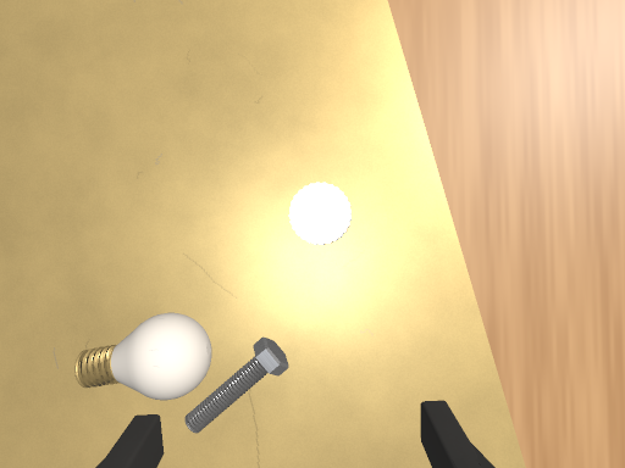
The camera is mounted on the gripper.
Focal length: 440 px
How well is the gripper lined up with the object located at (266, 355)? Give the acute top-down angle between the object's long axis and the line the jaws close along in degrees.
38 deg.
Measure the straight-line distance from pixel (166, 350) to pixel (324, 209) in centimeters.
8.7 cm.
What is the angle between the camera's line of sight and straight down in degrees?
5 deg.
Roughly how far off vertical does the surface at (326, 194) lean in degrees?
90 deg.
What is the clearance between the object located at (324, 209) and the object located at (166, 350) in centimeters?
5.8 cm.
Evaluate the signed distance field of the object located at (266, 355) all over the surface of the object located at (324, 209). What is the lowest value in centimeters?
4.7 cm.
